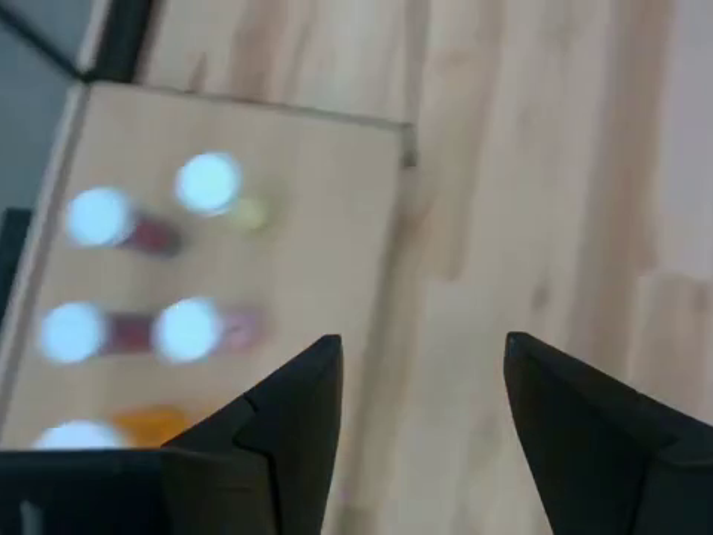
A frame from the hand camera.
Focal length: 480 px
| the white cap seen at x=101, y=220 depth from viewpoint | 21 centimeters |
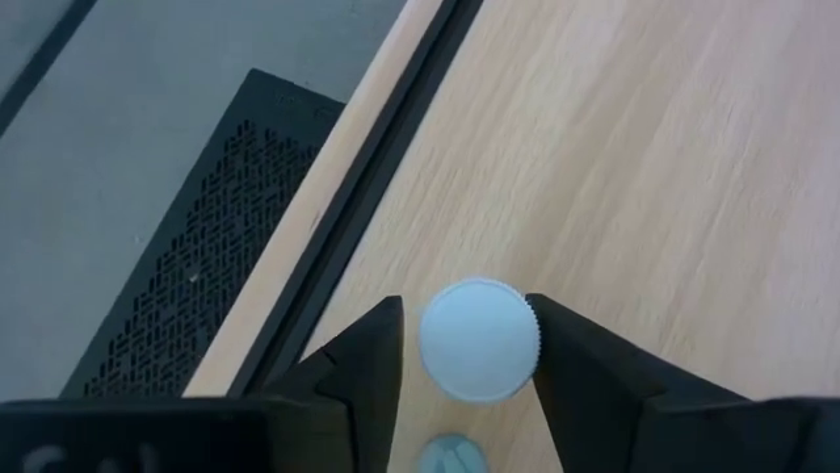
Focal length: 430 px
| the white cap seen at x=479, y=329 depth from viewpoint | 9 centimeters |
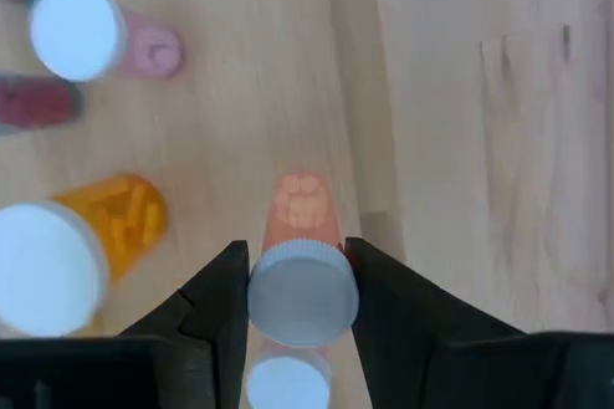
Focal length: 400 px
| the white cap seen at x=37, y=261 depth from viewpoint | 12 centimeters |
